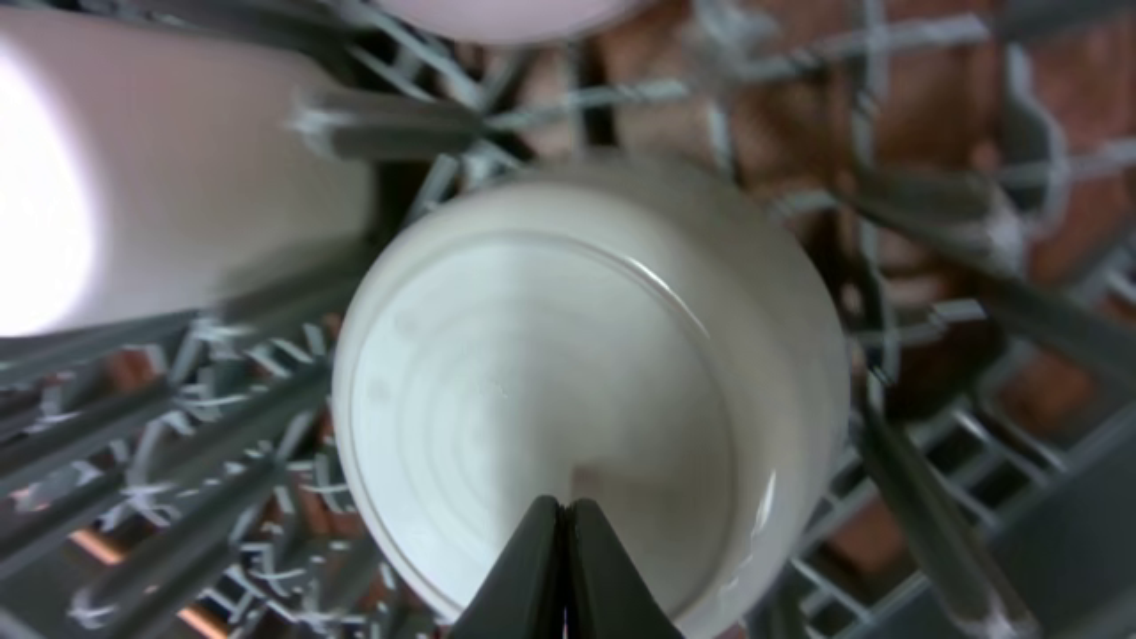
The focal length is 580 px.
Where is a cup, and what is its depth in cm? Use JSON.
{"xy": [160, 178], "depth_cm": 10.7}
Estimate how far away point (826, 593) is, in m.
0.196
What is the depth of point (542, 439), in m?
0.102
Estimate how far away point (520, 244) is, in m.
0.101
